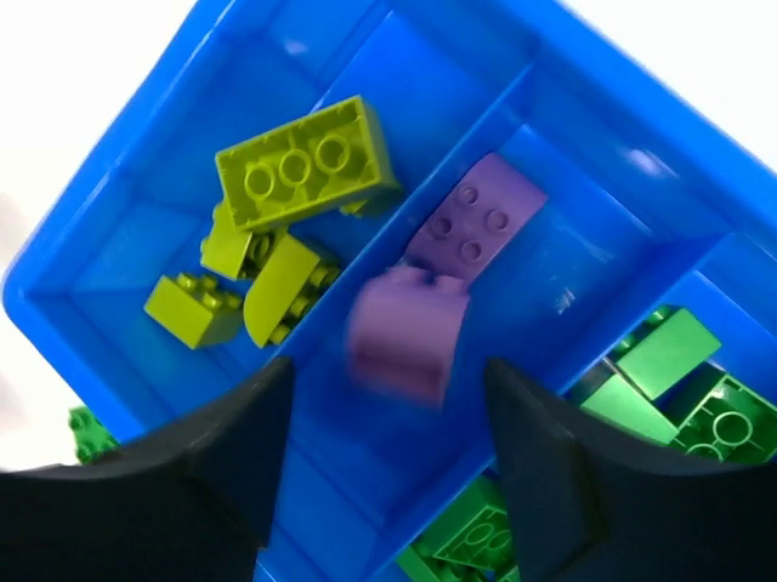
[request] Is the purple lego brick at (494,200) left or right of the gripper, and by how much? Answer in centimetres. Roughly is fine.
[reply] right 4 cm
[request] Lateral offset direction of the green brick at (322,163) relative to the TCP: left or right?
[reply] left
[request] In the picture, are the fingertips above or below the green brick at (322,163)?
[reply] below
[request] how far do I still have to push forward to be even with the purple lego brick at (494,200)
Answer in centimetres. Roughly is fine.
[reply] 7 cm
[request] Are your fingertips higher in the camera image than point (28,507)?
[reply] yes
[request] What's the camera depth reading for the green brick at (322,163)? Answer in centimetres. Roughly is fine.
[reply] 17 cm
